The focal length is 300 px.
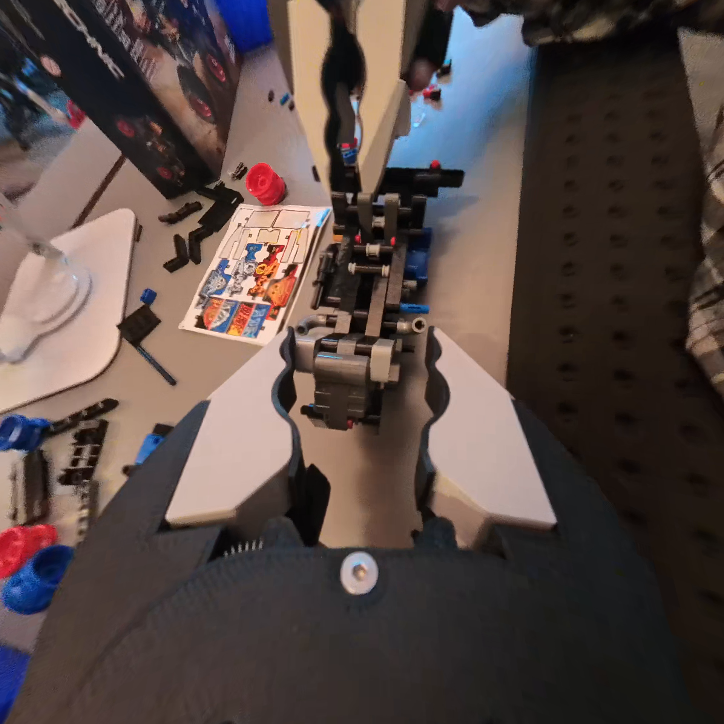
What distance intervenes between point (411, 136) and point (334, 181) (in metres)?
0.152

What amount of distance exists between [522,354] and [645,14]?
272mm

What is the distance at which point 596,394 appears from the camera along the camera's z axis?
0.150 meters

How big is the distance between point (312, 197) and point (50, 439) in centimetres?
31.3

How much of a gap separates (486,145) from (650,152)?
11.4cm

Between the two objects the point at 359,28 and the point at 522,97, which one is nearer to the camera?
the point at 359,28

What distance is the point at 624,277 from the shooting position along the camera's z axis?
6.57 inches

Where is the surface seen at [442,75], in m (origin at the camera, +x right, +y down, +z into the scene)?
(0.081, -0.291, 0.308)

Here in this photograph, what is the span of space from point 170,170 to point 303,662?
42.3cm

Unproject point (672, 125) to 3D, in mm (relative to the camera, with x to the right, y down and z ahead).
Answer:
(199, -152, 195)

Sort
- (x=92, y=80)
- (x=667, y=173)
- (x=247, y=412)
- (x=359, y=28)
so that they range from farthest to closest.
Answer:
(x=92, y=80) → (x=667, y=173) → (x=359, y=28) → (x=247, y=412)

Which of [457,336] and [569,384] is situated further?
[457,336]

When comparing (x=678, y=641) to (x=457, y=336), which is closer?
(x=678, y=641)

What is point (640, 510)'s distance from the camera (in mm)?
129

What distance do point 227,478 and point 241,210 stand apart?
314 millimetres

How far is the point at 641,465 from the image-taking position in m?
0.135

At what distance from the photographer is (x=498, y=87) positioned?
0.921ft

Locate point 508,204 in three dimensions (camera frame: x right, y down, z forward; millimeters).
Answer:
(111, -119, 230)

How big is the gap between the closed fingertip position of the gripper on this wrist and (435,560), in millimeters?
113

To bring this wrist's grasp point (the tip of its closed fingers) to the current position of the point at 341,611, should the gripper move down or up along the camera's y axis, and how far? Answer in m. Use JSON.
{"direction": "down", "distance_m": 0.052}

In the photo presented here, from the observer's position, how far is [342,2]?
0.555 ft

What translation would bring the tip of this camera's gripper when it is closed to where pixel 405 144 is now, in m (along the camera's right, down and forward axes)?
(0.041, -0.188, 0.133)

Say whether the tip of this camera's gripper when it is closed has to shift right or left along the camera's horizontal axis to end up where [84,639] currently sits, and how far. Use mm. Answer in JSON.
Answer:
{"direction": "left", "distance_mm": 42}

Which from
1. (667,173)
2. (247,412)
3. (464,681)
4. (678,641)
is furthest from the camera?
(667,173)

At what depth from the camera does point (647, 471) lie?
0.134 metres

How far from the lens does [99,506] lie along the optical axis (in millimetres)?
221

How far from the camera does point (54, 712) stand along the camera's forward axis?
0.039m
